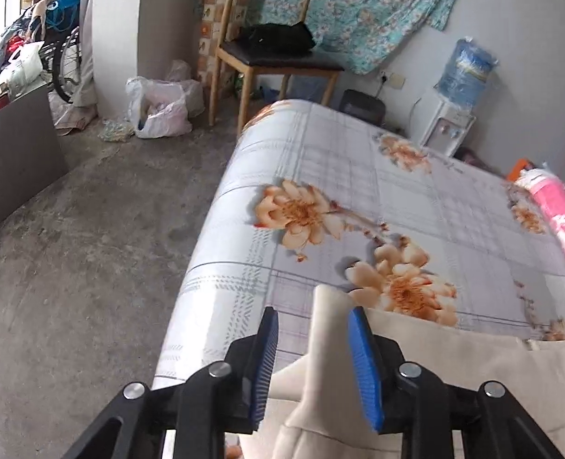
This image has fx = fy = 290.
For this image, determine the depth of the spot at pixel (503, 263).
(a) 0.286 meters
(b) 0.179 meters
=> a
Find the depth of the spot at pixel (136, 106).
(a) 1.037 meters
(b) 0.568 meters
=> a
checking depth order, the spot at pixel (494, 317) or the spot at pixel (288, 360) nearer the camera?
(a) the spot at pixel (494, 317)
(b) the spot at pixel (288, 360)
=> b
